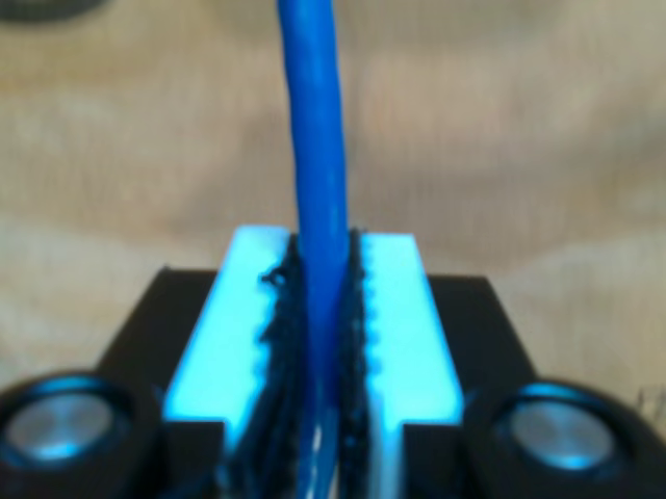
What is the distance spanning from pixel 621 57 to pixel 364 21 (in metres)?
0.120

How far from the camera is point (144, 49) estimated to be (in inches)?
11.20

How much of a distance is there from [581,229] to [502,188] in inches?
2.17

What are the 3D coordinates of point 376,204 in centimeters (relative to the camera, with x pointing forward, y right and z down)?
(33.6, 1.9, -2.3)

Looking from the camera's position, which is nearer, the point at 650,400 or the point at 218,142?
the point at 218,142

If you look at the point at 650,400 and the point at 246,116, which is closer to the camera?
the point at 246,116

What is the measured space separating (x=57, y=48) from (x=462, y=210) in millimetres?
211

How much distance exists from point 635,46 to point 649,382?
226 mm

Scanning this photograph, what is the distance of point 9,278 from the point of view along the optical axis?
35.7 centimetres

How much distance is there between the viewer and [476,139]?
0.316 metres

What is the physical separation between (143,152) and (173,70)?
1.83 inches

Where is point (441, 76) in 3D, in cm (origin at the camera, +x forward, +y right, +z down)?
(29.6, 4.7, -8.0)

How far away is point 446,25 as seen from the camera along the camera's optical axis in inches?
11.13

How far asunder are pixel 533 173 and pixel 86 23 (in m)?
0.223

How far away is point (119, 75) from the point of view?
29.1 cm

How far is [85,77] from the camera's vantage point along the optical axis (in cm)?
29.1

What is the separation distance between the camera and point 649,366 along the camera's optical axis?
411mm

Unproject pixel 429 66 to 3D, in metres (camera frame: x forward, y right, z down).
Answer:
(0.293, 0.041, -0.084)

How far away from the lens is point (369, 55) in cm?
28.9

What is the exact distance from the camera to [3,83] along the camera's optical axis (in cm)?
29.1
